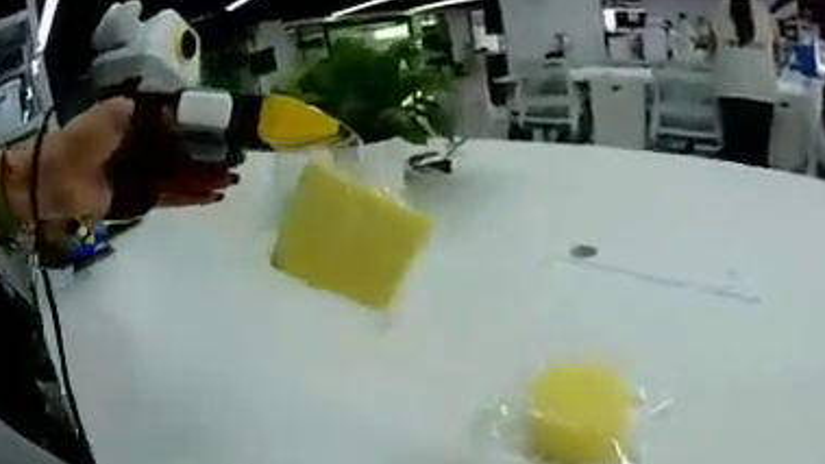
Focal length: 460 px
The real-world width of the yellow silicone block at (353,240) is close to 8 cm.
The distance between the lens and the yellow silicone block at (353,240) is 27 cm.
